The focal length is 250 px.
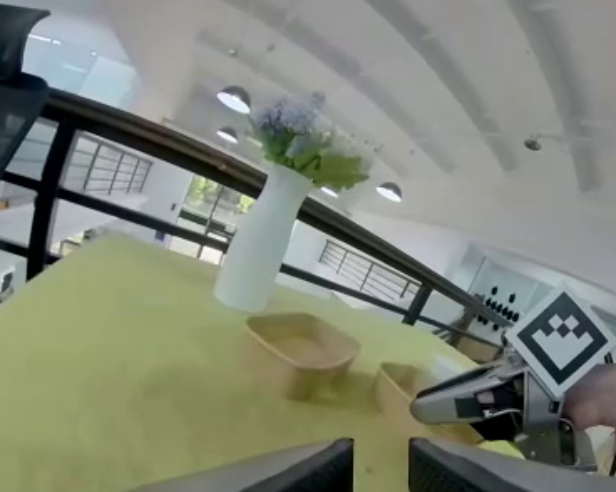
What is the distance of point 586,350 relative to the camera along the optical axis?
0.310ft

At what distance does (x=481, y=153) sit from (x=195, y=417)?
17.398 feet

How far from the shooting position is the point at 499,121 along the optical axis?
3.108 m

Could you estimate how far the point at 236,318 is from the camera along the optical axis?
1.276 feet

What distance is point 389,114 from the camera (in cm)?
455.1

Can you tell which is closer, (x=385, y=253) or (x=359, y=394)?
(x=359, y=394)

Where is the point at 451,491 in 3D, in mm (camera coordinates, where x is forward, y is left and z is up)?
(44, -39, -74)

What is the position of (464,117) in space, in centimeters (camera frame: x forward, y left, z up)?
(357.0, -234.2, 224.6)

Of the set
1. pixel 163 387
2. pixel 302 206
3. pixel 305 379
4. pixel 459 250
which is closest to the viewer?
pixel 163 387

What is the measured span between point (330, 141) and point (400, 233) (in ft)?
19.808

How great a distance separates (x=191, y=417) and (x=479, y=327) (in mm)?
5319

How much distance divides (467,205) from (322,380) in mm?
5447

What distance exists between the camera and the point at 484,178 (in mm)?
4402

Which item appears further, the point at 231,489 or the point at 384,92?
the point at 384,92

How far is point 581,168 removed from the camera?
238.4cm

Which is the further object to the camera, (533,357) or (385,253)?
(385,253)

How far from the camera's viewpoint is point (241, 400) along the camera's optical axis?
0.694 feet

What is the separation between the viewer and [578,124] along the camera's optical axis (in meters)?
1.997

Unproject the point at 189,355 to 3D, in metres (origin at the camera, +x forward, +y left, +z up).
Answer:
(0.253, 0.130, -0.107)

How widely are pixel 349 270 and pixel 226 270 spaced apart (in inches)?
221.64

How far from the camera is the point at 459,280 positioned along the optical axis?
5082mm

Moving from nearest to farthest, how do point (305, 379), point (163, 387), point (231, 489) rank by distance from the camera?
point (231, 489)
point (163, 387)
point (305, 379)

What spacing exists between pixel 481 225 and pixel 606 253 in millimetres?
2316
